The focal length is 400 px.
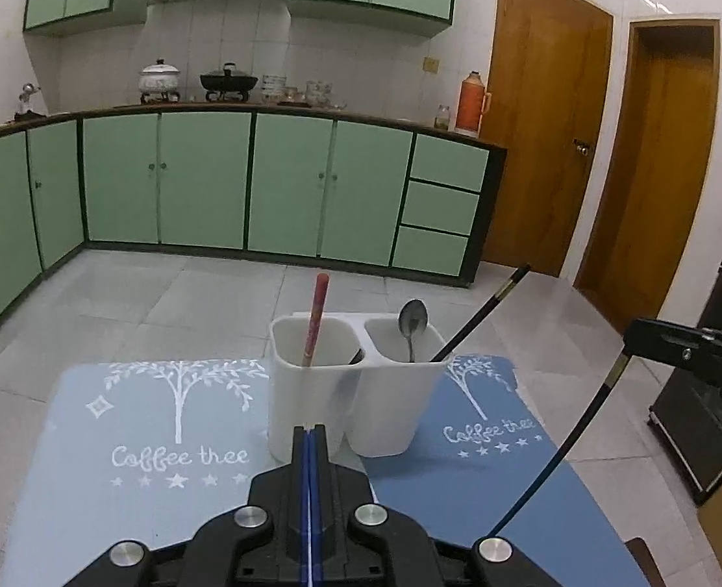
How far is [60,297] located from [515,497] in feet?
5.93

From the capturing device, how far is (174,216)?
1.84 metres

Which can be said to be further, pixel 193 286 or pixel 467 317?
pixel 467 317

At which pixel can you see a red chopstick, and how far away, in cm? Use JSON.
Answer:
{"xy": [314, 318], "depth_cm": 23.5}

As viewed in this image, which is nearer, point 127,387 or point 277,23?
point 127,387

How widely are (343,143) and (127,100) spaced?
1.47 metres

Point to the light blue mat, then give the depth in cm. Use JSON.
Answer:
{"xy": [150, 430], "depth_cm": 33.2}

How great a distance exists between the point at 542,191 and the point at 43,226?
290.9 centimetres

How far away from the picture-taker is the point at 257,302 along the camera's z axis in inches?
63.62

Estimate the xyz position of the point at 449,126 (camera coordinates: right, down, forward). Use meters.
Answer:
(0.483, -0.881, 1.940)

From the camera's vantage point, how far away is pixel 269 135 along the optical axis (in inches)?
67.03

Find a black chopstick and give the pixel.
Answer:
[554,463]

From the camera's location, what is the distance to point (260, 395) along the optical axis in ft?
1.35

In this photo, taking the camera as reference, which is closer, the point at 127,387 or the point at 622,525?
the point at 127,387

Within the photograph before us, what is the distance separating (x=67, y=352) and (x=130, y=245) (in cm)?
94.9

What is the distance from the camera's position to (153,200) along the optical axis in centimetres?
178.9

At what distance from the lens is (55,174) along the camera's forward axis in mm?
1434

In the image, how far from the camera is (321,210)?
1888 millimetres

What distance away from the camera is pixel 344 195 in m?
1.86

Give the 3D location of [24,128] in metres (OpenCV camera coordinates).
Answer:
(-1.362, -0.759, 1.118)
